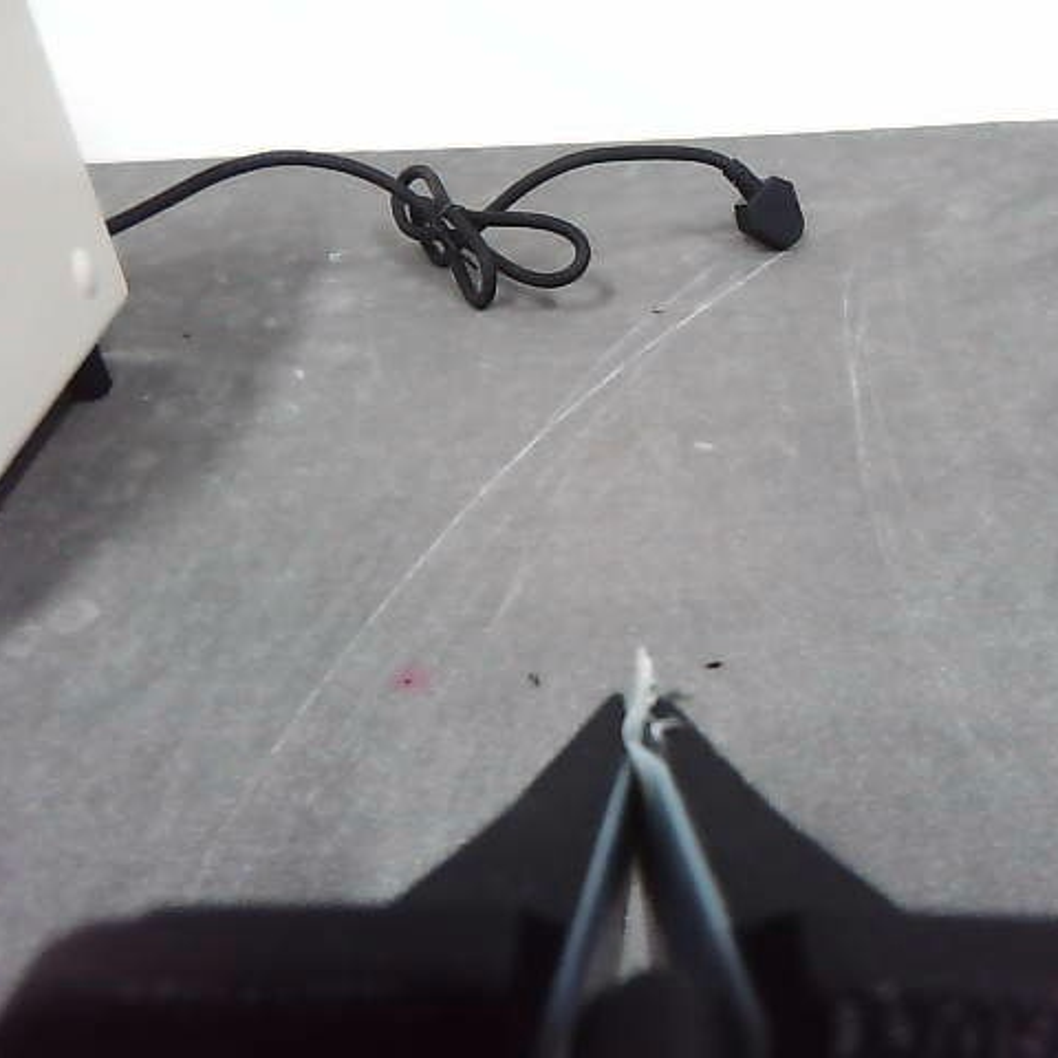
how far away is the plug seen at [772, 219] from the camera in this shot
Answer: Its depth is about 53 centimeters.
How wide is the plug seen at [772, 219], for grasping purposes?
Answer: The plug seen at [772, 219]: about 4 centimeters.
